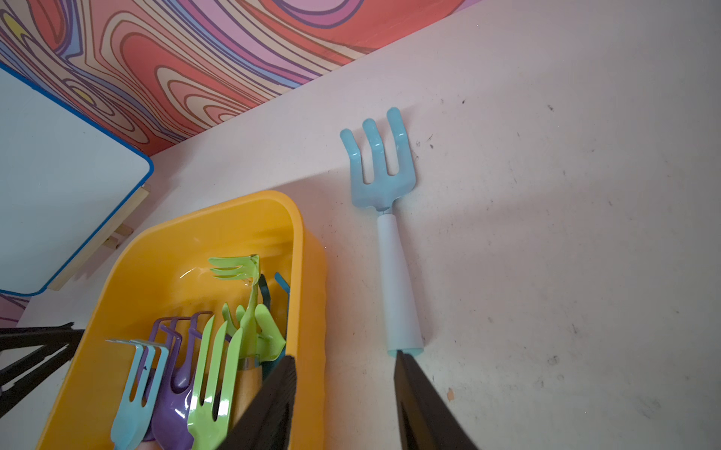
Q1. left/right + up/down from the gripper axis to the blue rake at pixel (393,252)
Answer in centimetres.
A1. It's 3.3 centimetres right and 2.1 centimetres down in the gripper's frame.

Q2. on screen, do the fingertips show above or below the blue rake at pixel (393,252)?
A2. In the image, the fingertips are below the blue rake at pixel (393,252).

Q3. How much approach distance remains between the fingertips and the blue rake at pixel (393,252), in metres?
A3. About 0.110 metres.

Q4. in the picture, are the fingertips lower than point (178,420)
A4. No.

